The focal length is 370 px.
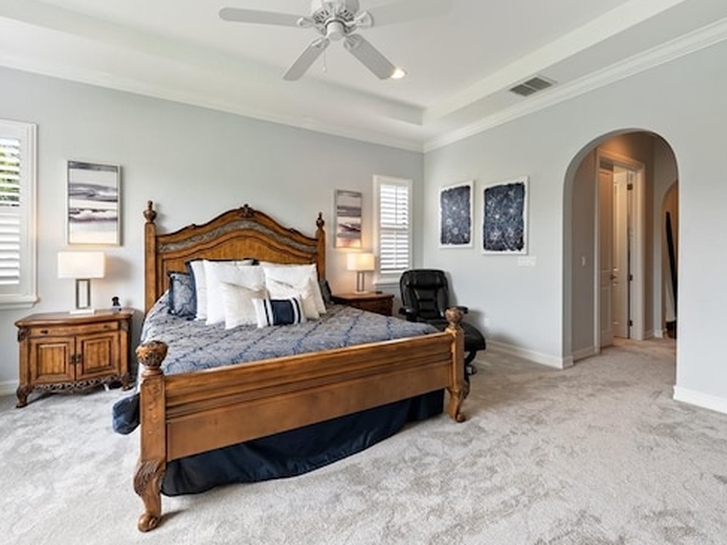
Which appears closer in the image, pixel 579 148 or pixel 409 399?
pixel 409 399

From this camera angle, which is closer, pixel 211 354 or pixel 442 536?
pixel 442 536

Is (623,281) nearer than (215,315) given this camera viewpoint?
No

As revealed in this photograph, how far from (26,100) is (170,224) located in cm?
158

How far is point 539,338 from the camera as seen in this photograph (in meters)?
4.35

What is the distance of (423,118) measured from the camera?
4.81 metres

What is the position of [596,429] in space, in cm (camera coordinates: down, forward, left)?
(108, 270, -159)

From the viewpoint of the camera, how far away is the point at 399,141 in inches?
212

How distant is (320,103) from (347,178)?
110 centimetres

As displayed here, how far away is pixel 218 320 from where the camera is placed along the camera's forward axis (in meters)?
2.96

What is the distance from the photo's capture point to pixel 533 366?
13.7 ft

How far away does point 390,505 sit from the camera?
1.85 metres

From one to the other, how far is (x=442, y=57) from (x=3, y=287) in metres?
4.47

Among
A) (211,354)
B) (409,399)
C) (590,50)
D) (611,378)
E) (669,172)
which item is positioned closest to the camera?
(211,354)

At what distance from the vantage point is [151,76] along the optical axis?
133 inches

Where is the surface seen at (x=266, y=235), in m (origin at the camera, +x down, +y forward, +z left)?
(-0.44, 4.30, 1.16)

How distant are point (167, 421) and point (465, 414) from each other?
81.9 inches

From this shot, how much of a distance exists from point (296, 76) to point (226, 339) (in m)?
1.95

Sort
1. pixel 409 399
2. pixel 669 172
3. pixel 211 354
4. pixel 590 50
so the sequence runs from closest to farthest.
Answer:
pixel 211 354, pixel 409 399, pixel 590 50, pixel 669 172

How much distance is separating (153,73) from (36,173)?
139 cm

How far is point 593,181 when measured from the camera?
4.68 metres

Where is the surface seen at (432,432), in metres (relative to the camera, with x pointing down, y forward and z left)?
(1.09, 2.60, -0.45)

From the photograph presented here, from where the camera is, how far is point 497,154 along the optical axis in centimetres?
468
